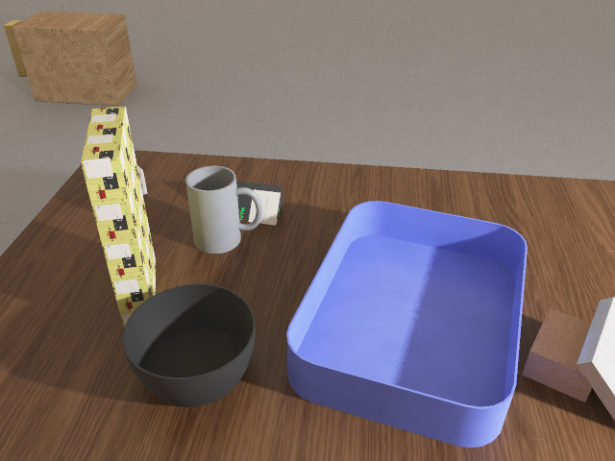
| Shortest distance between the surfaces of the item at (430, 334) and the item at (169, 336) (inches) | 1.4 inches |
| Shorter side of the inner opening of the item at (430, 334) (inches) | 9.5 inches |
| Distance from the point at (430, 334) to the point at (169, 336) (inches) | 12.8 inches |
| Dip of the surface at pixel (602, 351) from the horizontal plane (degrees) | 44 deg |
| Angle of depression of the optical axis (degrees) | 36 deg |
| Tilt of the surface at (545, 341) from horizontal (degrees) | 0 deg |
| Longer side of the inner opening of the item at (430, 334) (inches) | 12.8 inches |
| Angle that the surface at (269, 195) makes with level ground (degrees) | 46 deg |
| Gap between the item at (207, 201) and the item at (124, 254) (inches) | 2.6 inches |
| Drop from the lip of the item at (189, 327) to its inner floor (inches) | 2.4 inches |
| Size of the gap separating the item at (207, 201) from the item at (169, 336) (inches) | 5.7 inches |
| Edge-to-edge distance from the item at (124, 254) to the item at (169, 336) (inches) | 0.8 inches |
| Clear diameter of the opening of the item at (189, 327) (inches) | 5.6 inches |
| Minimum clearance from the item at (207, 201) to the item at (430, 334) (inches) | 4.9 inches |
